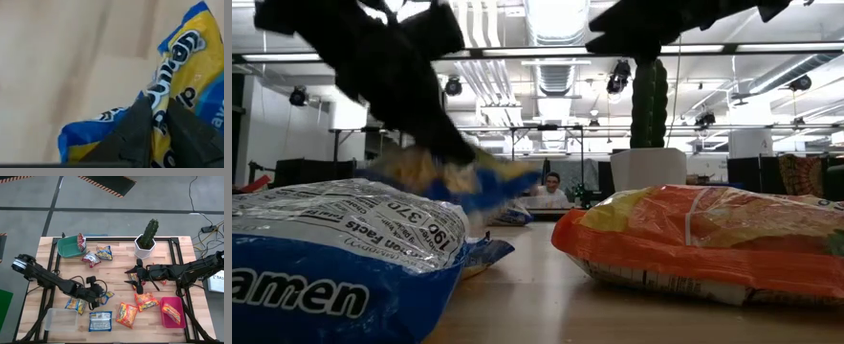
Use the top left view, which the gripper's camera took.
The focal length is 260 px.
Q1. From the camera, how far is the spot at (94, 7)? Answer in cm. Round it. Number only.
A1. 24

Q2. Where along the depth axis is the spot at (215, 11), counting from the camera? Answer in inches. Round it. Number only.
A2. 8

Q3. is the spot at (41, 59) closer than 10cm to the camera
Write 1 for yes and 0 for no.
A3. 0

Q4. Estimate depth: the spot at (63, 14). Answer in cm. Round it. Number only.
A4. 24

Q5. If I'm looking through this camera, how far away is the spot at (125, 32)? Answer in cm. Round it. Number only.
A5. 22

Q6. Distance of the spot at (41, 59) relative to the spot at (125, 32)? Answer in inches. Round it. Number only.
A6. 3

